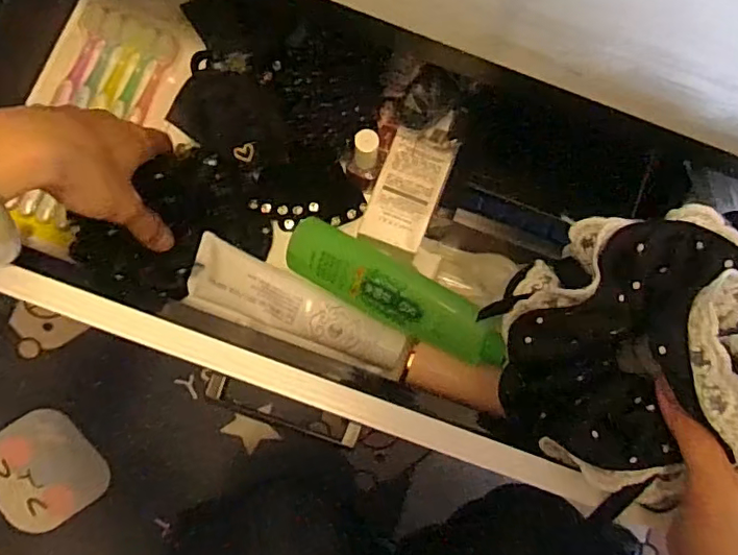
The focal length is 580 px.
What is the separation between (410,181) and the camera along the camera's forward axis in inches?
18.13

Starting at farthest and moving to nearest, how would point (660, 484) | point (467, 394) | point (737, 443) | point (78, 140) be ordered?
point (467, 394) → point (78, 140) → point (660, 484) → point (737, 443)

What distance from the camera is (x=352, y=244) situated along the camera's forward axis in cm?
44.4

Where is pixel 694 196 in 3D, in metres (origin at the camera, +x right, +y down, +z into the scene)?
(0.239, -0.059, 0.415)

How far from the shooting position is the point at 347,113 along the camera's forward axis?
0.452m

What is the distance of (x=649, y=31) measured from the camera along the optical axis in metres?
0.257

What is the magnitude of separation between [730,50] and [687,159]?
17.7 cm

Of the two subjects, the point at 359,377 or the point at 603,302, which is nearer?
the point at 603,302

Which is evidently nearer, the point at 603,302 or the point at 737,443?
the point at 737,443

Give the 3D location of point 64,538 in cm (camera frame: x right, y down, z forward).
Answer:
(-38.1, 32.8, 74.3)

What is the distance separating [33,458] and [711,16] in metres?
0.838

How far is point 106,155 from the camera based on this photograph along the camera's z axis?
34.7 centimetres

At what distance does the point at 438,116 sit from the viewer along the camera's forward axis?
0.447 metres

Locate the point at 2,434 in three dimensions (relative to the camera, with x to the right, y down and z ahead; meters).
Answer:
(-0.462, 0.199, 0.758)

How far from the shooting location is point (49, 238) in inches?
18.99

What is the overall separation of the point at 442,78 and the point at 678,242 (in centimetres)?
22.4

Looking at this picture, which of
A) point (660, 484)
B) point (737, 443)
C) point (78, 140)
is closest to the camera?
point (737, 443)

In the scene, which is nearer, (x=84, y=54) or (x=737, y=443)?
(x=737, y=443)

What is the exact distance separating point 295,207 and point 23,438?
1.782ft

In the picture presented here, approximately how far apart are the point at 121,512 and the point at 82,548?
0.062 metres

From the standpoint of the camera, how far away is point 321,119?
1.488 feet

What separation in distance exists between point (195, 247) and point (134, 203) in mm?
95

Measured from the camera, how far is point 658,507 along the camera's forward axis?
290mm
